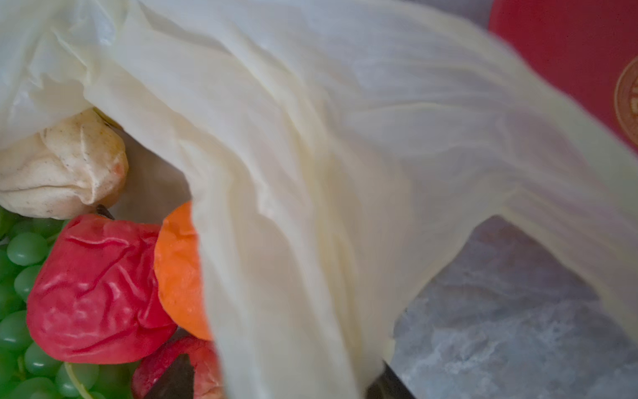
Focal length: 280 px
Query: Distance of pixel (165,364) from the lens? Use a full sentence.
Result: In this image, the depth of pixel (165,364) is roughly 12.5 centimeters.
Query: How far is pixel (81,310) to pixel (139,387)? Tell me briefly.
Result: The estimated distance from pixel (139,387) to pixel (81,310) is 4.5 centimeters.
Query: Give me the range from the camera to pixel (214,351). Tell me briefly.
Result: In camera coordinates, pixel (214,351) has a depth of 12.3 centimeters.
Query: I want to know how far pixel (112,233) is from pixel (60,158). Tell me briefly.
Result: Pixel (112,233) and pixel (60,158) are 4.9 centimeters apart.
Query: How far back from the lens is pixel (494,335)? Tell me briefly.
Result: The range from the camera to pixel (494,335) is 17.6 centimeters.
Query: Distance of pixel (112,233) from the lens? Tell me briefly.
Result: Pixel (112,233) lies at roughly 11.7 centimeters from the camera.
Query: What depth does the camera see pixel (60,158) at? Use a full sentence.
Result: The distance between the camera and pixel (60,158) comes out to 12.3 centimeters.
